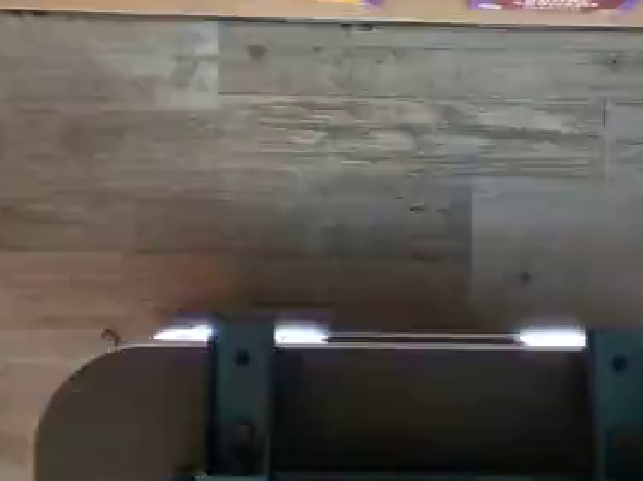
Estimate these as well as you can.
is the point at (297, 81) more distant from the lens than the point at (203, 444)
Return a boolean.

true

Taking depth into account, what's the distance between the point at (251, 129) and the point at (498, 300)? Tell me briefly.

About 0.291 m.

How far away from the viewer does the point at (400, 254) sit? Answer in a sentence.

The camera is 0.998 m from the point at (400, 254).

